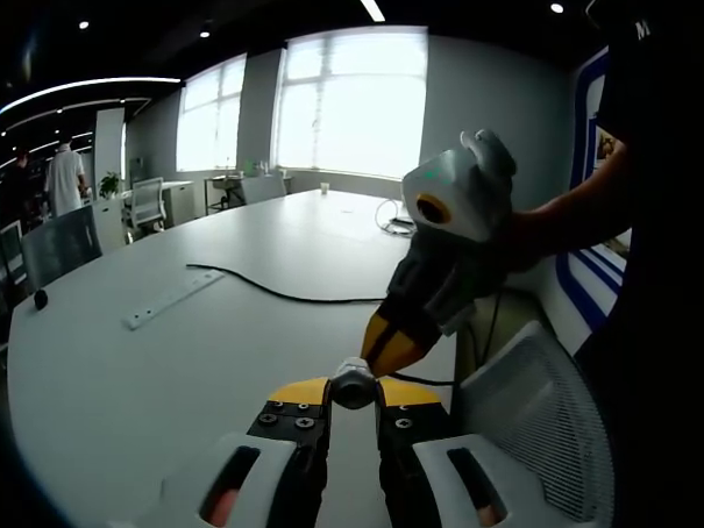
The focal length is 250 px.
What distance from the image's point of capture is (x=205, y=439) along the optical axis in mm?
205

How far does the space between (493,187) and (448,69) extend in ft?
8.52

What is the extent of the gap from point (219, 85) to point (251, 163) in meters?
1.71

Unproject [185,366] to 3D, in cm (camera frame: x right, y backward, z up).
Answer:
(-26.5, -30.1, -16.1)

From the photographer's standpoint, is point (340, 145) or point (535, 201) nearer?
point (535, 201)

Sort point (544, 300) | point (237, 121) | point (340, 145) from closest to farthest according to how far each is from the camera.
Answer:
point (544, 300) < point (340, 145) < point (237, 121)

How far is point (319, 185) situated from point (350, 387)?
280.7 cm

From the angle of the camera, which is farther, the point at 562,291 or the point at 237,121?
the point at 237,121

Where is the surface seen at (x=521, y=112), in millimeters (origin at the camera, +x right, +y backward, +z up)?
(1603, -1588, 1455)

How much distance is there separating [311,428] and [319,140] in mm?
2936

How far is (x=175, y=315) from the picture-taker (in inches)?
15.99

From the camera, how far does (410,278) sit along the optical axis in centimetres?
20.2

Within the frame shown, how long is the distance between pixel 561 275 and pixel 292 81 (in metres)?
3.62

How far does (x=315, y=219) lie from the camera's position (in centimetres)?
117.5

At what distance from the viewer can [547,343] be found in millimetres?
213

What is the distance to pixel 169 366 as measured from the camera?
0.29m

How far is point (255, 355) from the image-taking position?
359 millimetres

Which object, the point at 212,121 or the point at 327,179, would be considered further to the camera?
the point at 212,121

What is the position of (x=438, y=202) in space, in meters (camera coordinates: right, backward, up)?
(0.056, -0.151, 0.040)

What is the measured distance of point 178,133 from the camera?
3.31m

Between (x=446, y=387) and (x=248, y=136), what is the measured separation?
347.9 centimetres

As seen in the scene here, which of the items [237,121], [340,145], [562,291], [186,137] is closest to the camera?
[562,291]

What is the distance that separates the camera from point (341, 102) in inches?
91.46
